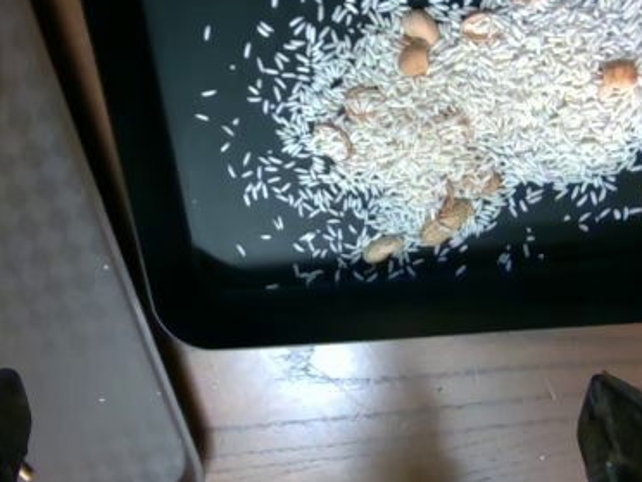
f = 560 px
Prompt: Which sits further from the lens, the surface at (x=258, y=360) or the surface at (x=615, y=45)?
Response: the surface at (x=258, y=360)

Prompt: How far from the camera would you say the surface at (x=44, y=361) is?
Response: 31.8 cm

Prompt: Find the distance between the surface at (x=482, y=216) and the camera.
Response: 26.8 cm

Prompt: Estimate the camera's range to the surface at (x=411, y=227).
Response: 27.2 cm

